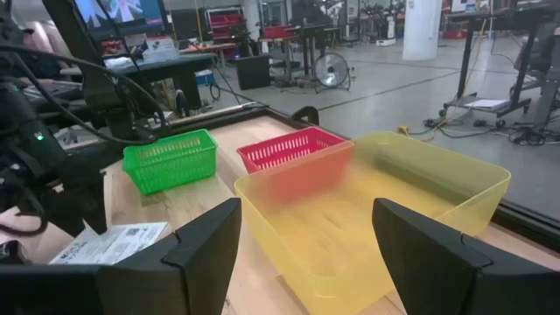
The green basket located at <171, 162> stays where it is. Does the yellow bin located at <311, 230> need to be moved left or right to reach it?
A) right
B) left
Answer: B) left
Is the 10 centimetres finger gap wide enough to fit the green basket located at <171, 162>?
A) Yes
B) No
Answer: B) No
The yellow bin located at <311, 230> doesn't move. Which direction in the frame, up or down, does the green basket located at <171, 162> have to travel to reach it?
A) up
B) down
Answer: B) down
